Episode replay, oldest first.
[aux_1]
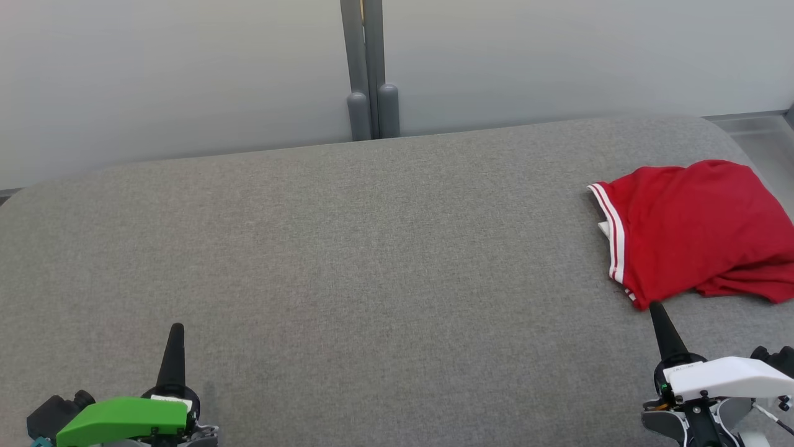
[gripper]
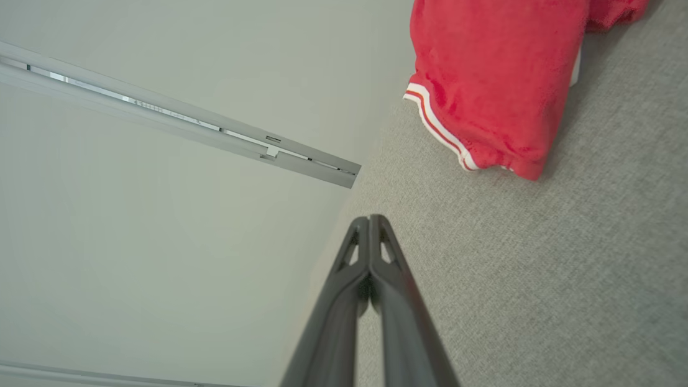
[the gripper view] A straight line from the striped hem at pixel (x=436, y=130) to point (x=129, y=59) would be 27.8 inches long.
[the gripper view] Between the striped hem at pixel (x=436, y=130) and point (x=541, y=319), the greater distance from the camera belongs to the striped hem at pixel (x=436, y=130).
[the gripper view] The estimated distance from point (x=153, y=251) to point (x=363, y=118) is 26.8 inches.
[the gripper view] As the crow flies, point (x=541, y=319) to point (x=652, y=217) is 2.5 inches.
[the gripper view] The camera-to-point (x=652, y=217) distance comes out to 4.3 inches.
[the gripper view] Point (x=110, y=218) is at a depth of 31.7 inches.
